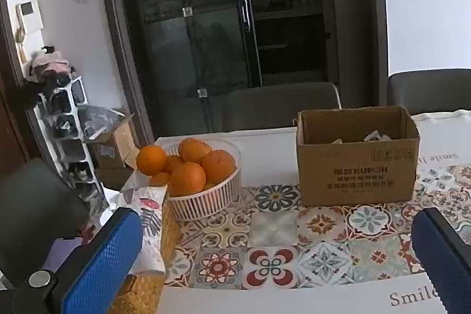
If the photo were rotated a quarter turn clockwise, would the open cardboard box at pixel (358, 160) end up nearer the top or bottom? bottom
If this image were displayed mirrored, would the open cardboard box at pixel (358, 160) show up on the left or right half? left
